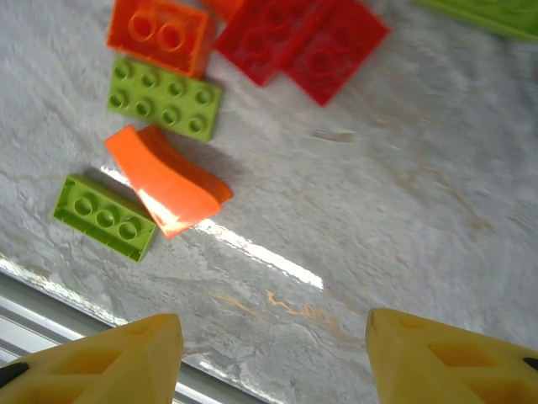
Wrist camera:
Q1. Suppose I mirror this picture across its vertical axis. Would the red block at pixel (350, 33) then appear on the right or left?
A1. left

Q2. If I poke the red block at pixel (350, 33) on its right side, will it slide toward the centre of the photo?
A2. yes

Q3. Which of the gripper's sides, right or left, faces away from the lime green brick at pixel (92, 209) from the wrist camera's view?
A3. right

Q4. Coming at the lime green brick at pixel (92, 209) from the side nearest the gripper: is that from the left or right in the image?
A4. right

